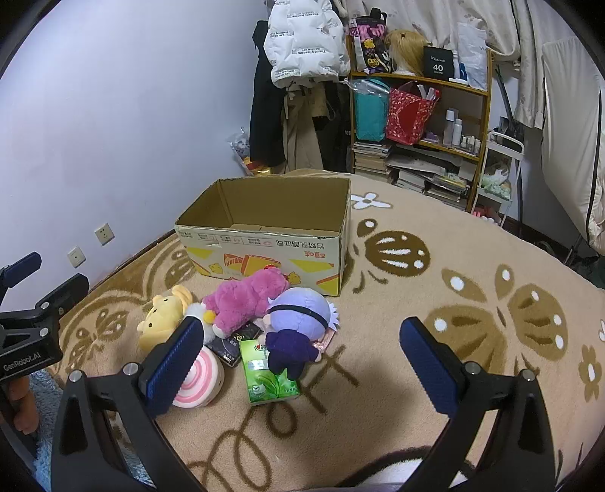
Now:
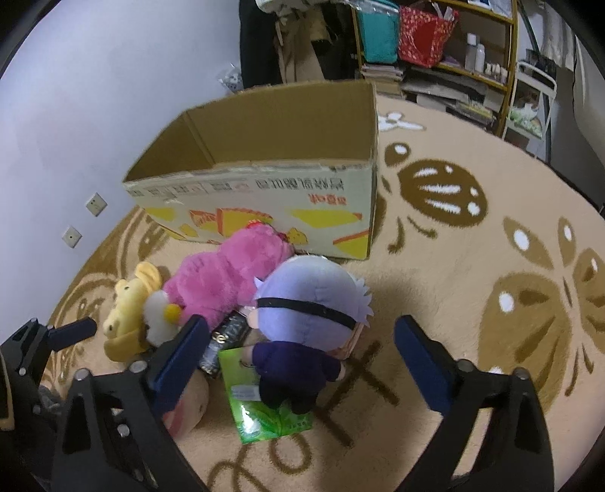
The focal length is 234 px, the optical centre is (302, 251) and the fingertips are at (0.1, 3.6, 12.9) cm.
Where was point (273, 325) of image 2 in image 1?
[280, 320]
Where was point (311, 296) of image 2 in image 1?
[303, 304]
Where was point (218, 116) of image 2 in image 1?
[243, 190]
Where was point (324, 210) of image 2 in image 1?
[312, 261]
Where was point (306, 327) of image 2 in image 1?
[299, 321]
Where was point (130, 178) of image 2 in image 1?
[181, 223]
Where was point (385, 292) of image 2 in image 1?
[349, 316]
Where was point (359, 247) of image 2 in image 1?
[332, 286]
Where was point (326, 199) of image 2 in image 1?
[314, 254]
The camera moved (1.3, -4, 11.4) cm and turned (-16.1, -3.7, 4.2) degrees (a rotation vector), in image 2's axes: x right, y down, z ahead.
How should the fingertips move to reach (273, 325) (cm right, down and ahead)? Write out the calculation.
Same point in image 1: (280, 320)
Lens distortion: small
Without the rotation = (280, 320) rotated by (16.1, 3.7, -4.2) degrees = (298, 253)
Disparity in y = 253 - 325 = -72 px
Pixels from centre = 253 - 251 = 2 px
Depth = (focal length * move down - pixels from centre * move ahead) / disparity = (234 * (-4) - 2 * 11.4) / (-72) = (-936 - 22.8) / (-72) = -958.8 / (-72) = 13.3 cm
Right of the camera: about -1.7 cm
Down from the camera: about 4.4 cm
From the fingertips = (right, down, depth) - fingertips = (-1.7, 4.4, 13.3) - (0.1, 3.6, 12.9) = (-1.8, 0.8, 0.4) cm
Would closing now pinch that exact spot? yes
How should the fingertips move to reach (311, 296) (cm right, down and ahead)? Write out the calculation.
Same point in image 1: (303, 304)
Lens distortion: small
Without the rotation = (303, 304) rotated by (16.1, 3.7, -4.2) degrees = (319, 237)
Disparity in y = 237 - 296 = -59 px
Pixels from centre = 237 - 251 = -14 px
Depth = (focal length * move down - pixels from centre * move ahead) / disparity = (234 * (-4) - (-14) * 11.4) / (-59) = (-936 - (-159.6)) / (-59) = -776.4 / (-59) = 13.2 cm
Right of the camera = (x - centre x) * depth / focal length = (311 - 302) * 13.2 / 234 = 0.5 cm
Down from the camera = (y - centre y) * depth / focal length = (296 - 251) * 13.2 / 234 = 2.5 cm
From the fingertips = (right, down, depth) - fingertips = (0.5, 2.5, 13.2) - (0.1, 3.6, 12.9) = (0.4, -1.1, 0.3) cm
Would closing now pinch that exact spot? maybe
